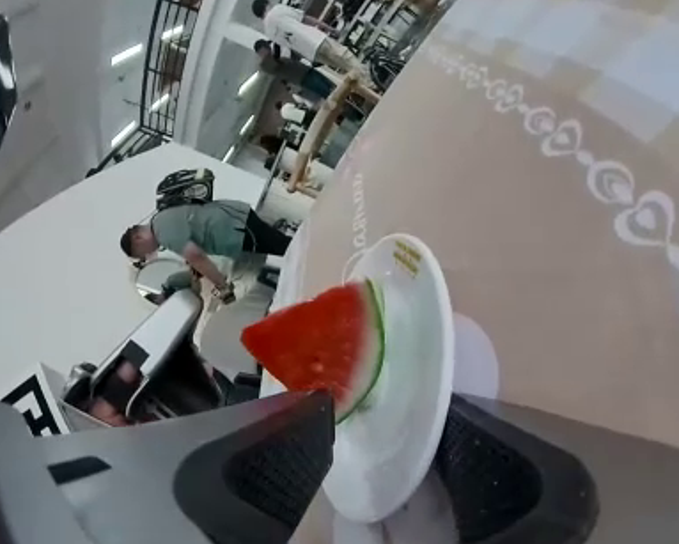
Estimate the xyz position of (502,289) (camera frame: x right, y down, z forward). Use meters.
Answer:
(0.062, 0.007, 0.092)

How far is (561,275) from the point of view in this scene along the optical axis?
70mm

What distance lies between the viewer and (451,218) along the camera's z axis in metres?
0.131

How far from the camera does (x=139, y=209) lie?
7.929 feet

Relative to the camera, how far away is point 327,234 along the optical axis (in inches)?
13.14

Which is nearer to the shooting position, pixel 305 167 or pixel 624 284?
pixel 624 284

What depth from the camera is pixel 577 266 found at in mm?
66

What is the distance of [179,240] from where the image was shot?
159.8cm

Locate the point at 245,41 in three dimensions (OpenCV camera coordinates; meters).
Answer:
(-1.526, -3.380, 3.242)

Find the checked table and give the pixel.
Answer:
(663, 117)

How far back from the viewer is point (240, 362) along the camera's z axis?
115.0 cm

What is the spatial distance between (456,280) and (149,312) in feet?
8.391

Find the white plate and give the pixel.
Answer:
(408, 420)

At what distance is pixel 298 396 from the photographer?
3.49 inches

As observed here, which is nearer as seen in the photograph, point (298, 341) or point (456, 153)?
point (298, 341)

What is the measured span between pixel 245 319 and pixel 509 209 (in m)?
1.319

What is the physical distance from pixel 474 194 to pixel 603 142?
0.064 metres

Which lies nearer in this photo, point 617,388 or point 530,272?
point 617,388

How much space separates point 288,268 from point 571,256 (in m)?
0.457
